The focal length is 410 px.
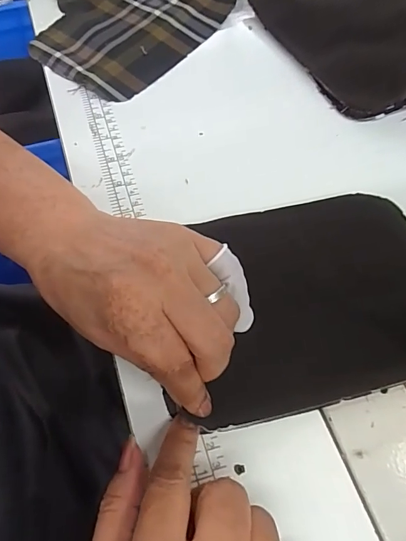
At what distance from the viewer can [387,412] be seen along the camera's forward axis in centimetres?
25.8

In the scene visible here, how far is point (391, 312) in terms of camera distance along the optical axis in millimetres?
282

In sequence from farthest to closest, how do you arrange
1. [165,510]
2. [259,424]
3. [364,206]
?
[364,206], [259,424], [165,510]

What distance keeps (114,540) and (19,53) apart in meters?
0.743

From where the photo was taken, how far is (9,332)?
15.71 inches

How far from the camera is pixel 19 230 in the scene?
0.215m

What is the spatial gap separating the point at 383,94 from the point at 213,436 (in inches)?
12.30

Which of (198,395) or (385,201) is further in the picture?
(385,201)

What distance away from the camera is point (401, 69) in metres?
0.366

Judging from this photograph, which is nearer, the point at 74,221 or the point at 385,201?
the point at 74,221

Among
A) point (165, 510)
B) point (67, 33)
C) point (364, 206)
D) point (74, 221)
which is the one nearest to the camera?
point (165, 510)

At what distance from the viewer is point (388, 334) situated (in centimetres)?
27.6

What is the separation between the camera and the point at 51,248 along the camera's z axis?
21.2cm

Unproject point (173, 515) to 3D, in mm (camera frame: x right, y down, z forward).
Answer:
(-14, 101, 178)

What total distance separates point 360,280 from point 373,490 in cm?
12.0

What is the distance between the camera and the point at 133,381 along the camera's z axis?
0.243 metres

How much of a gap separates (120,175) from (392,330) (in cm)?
21.4

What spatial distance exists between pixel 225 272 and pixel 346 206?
13.9 cm

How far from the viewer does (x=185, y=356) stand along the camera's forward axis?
0.204 meters

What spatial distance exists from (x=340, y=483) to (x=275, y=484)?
3.5 cm

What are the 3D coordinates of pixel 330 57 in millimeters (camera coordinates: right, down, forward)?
(110, -193, 379)

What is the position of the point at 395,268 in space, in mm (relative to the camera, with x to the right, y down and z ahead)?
(124, -4, 298)

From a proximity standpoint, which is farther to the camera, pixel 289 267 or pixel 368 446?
pixel 289 267
